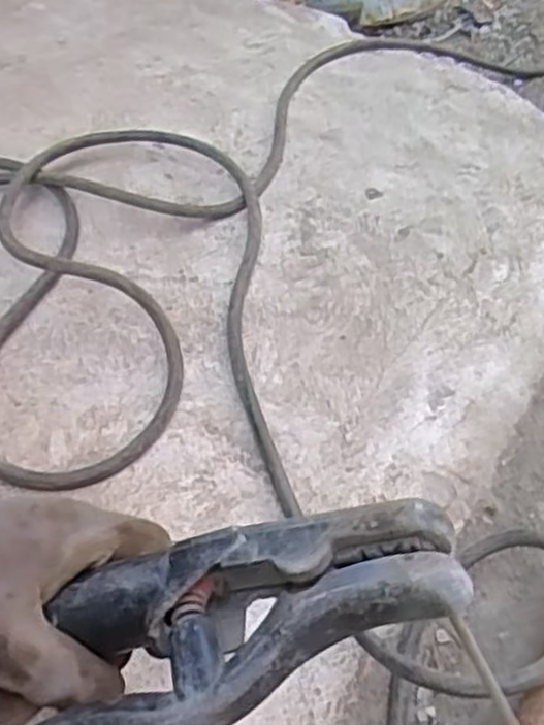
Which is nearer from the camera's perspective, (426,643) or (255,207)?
(426,643)

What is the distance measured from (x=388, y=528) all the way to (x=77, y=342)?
44.2cm

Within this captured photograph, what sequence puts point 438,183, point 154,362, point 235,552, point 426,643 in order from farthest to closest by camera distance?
point 438,183 → point 154,362 → point 426,643 → point 235,552

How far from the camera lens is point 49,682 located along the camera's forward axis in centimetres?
32.2

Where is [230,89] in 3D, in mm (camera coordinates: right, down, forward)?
(-52, -344, 953)

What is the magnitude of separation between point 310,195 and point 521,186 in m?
0.25

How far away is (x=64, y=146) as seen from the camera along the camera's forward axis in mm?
804

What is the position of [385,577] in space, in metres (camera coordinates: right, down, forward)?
(0.042, 0.078, 0.288)

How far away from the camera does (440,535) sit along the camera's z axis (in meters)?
0.30

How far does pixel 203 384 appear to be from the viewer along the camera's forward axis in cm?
66.2

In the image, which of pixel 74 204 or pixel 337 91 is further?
pixel 337 91

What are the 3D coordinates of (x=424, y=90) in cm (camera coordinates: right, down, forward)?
(19.8, -35.4, 98.0)

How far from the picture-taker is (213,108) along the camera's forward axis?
92.3 cm

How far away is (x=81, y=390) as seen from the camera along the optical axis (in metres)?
0.65

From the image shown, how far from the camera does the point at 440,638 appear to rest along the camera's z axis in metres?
0.58

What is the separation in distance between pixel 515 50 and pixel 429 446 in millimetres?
845

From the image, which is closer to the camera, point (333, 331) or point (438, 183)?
point (333, 331)

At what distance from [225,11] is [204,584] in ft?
3.18

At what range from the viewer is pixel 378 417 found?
657 millimetres

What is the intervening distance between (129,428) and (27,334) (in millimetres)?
136

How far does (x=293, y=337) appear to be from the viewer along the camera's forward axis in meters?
0.70

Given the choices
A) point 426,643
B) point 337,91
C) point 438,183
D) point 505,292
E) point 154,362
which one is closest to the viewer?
point 426,643

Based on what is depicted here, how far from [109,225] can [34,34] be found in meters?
0.40
